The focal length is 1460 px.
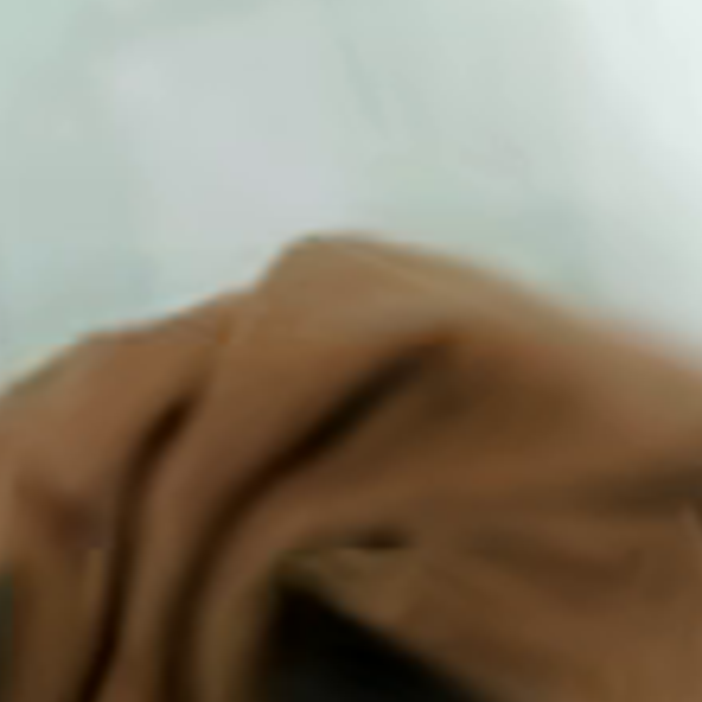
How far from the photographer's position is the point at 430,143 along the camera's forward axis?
26.1cm

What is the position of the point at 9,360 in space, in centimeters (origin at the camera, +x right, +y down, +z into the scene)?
(-6.9, 0.2, 29.1)

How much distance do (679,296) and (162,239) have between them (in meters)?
0.093

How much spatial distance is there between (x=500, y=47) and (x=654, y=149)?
0.100 ft

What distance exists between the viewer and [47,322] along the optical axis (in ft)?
0.941

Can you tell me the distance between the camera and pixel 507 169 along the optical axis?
25.8 centimetres

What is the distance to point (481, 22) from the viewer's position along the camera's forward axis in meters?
0.255

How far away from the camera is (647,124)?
0.251m

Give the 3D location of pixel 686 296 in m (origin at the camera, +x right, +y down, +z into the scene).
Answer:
(0.055, -0.009, 0.255)

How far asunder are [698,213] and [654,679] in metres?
0.076

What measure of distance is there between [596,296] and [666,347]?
0.046ft

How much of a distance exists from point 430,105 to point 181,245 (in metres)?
0.054

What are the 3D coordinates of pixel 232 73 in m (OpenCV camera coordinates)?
(-0.021, -0.051, 0.267)

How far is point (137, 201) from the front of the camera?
0.277m

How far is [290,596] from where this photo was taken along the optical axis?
184mm

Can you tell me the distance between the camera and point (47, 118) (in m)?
0.277

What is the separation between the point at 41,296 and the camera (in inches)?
11.25
